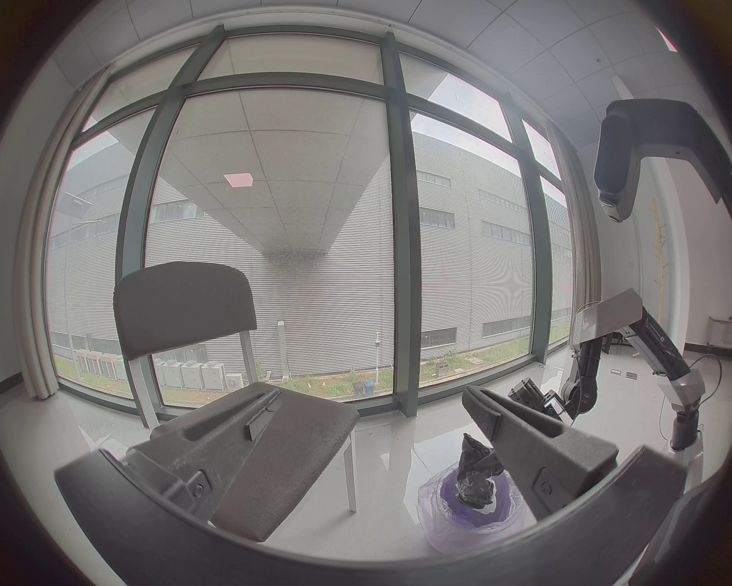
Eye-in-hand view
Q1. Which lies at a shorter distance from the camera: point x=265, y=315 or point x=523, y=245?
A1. Point x=265, y=315 is closer to the camera.

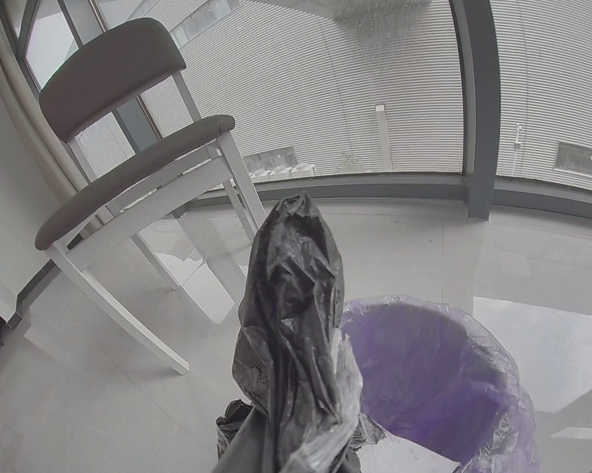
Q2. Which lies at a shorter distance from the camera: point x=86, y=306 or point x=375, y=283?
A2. Point x=375, y=283 is closer to the camera.

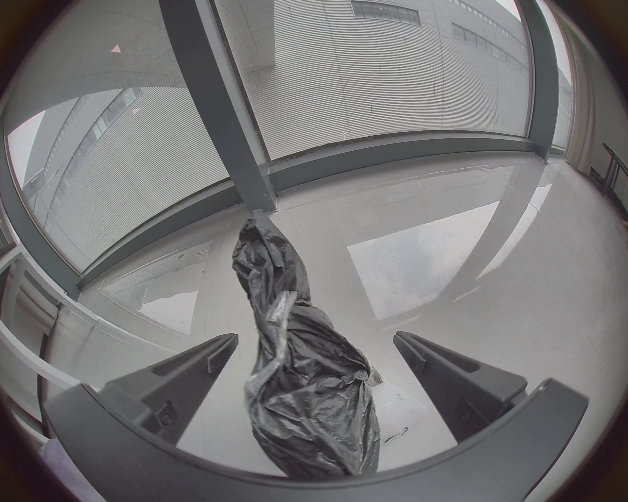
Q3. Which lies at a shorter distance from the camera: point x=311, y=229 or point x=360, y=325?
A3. Point x=360, y=325 is closer to the camera.

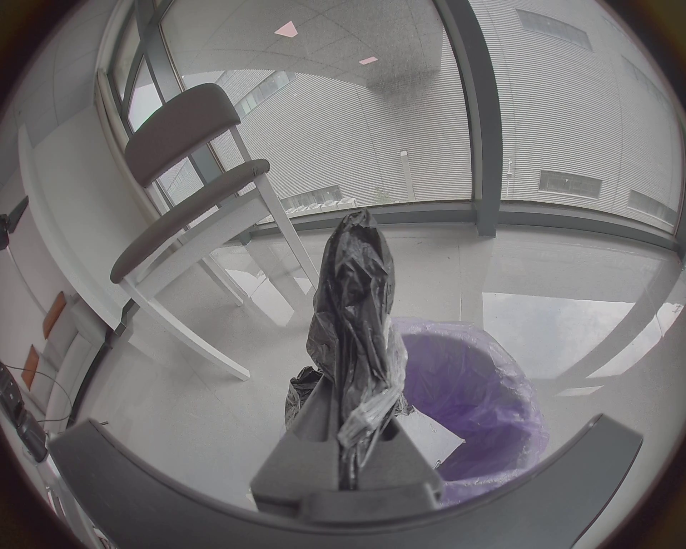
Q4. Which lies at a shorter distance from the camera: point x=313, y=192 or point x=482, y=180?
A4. Point x=482, y=180 is closer to the camera.

